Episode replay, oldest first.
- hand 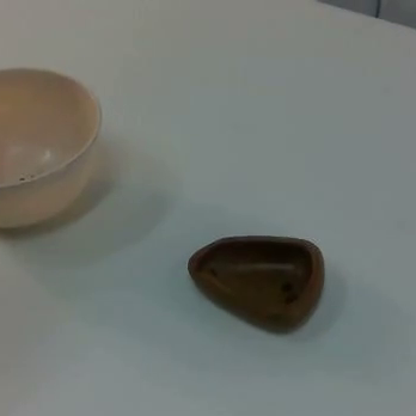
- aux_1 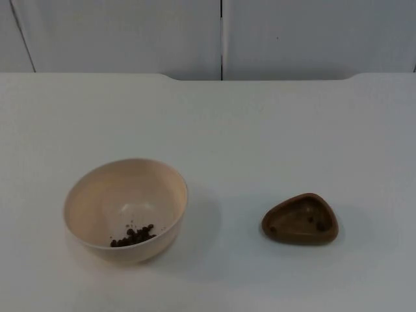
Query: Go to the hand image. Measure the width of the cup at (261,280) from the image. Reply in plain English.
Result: The real width of the cup at (261,280) is roughly 89 mm.
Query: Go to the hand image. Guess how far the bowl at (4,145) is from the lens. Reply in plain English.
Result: The depth at the bowl at (4,145) is 598 mm.
